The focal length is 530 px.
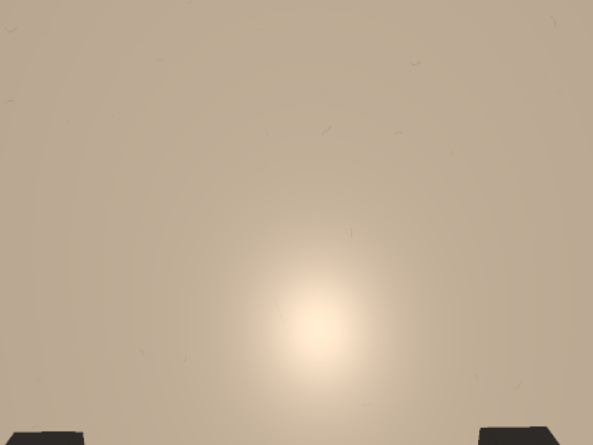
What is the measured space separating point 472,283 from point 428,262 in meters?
0.01

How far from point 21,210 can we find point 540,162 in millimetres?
130

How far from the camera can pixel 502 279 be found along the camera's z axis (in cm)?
14.0

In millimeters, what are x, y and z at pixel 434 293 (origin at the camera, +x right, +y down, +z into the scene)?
(36, 19, 141)

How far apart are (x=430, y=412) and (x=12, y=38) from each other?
14.5cm

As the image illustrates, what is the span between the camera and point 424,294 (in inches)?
5.56

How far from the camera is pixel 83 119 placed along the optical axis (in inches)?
5.02

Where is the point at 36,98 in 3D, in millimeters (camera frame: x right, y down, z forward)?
(-62, -30, 126)

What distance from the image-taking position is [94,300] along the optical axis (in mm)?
142

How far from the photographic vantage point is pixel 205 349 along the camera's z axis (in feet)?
0.48

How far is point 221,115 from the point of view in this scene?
12.7 cm

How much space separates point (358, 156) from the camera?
13.0 cm

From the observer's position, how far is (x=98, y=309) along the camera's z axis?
14.3cm

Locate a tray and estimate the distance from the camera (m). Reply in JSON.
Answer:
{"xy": [288, 220], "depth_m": 0.135}

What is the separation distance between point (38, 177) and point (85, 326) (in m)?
0.04
